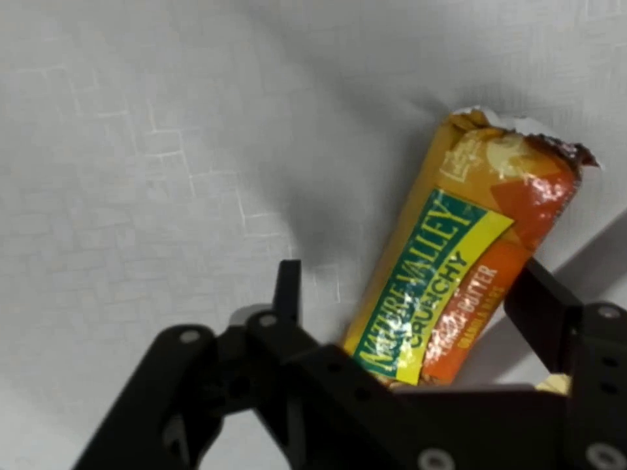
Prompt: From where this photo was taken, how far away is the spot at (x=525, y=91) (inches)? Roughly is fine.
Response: It's about 6 inches away.

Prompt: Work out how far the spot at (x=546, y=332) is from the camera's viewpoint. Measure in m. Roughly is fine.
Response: 0.13 meters.

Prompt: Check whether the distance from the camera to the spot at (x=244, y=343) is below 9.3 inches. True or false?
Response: True.

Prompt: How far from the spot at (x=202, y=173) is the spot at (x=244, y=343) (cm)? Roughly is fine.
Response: Roughly 7 centimeters.

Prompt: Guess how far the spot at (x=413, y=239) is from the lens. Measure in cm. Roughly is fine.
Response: 14 centimeters or so.

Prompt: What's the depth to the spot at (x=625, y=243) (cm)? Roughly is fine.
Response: About 16 centimeters from the camera.

